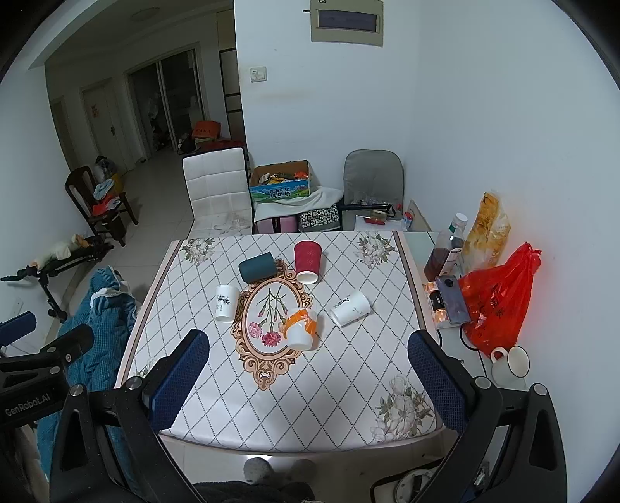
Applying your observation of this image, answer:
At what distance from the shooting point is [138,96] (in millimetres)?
2981

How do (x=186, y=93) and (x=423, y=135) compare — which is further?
(x=186, y=93)

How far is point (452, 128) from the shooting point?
74.0 centimetres

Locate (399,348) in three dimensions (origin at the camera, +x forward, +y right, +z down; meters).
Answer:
(0.548, 0.234, 0.219)

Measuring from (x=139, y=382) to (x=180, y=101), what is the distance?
495.3 centimetres

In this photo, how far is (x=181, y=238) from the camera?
2.016 meters

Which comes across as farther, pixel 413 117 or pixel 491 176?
pixel 413 117

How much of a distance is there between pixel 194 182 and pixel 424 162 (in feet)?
4.377

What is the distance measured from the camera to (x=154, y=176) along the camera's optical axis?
3.106 meters

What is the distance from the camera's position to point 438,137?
87.9cm

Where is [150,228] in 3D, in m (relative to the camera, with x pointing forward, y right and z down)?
(2.146, -1.674, -0.373)

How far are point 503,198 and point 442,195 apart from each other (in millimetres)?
490

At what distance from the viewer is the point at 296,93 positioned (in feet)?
3.536

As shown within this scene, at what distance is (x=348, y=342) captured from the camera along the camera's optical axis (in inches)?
22.40

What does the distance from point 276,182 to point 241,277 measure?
32.01 inches

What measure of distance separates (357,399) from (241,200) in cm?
127.5

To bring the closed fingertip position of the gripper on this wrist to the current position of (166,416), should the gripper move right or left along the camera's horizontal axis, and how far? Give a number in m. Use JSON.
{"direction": "left", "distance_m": 0.053}

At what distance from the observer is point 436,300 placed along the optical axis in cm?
58.5

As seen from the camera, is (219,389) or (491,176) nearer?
(219,389)

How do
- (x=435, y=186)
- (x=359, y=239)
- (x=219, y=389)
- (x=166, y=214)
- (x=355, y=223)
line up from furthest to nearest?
(x=166, y=214) → (x=355, y=223) → (x=435, y=186) → (x=359, y=239) → (x=219, y=389)

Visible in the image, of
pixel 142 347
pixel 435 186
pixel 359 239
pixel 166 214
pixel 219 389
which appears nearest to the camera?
pixel 219 389

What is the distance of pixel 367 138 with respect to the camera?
1258 mm

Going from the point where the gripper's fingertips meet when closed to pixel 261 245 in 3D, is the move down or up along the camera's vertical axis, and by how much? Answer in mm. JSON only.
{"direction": "up", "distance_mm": 97}

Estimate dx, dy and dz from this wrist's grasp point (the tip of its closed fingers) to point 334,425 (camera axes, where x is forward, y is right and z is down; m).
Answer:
(0.297, 0.058, 0.316)

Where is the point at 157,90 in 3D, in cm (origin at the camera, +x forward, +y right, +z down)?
(311.9, -301.2, -346.2)

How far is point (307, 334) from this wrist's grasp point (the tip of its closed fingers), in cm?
41.8

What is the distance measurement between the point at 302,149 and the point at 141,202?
2484mm
